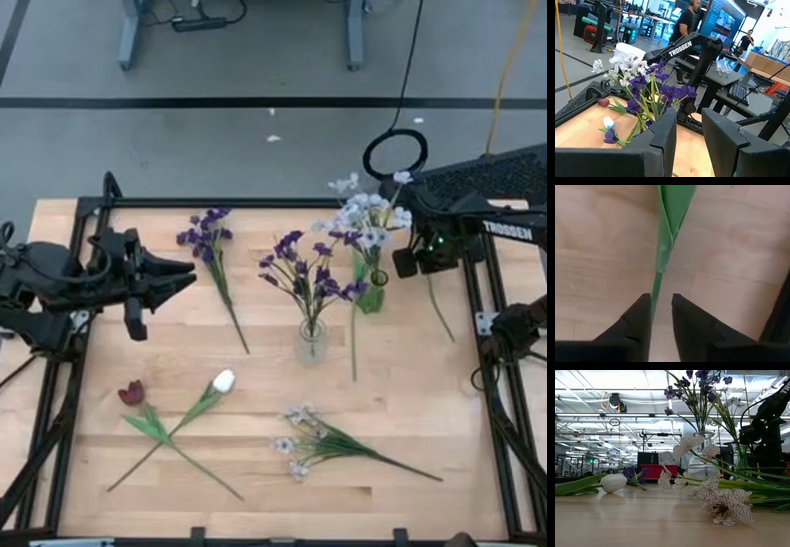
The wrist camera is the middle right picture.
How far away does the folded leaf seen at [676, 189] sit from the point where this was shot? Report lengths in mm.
94 mm
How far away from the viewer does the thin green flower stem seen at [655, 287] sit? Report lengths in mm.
117 mm
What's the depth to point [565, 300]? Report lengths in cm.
10.9 cm
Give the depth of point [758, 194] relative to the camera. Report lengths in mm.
111 mm
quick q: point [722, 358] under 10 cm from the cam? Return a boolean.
True
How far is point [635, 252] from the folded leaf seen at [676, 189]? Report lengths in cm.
4.0 cm
